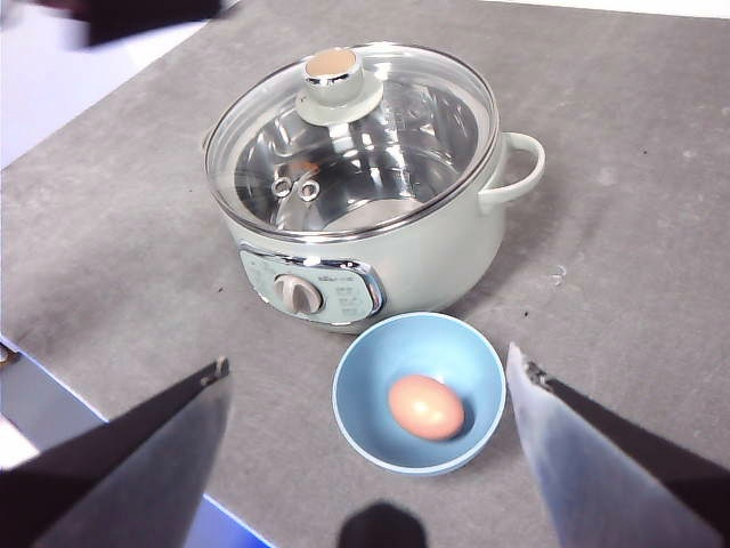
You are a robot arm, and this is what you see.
Q: What is the depth gap between the gripper fingertips and the pale round insert, along the approach direction only, in cm? Tell me briefly.
A: About 28.7 cm along the axis.
Q: What's the z-distance of the lid from the camera, in cm? Tell me briefly.
A: 50.0 cm or so.
Q: For this frame, decide whether the end effector is aligned with the pale round insert to within 3.8 cm.
A: no
Q: how far forward must the claw go to be level with the brown egg
[cm] Tell me briefly.
A: Close to 18.8 cm.
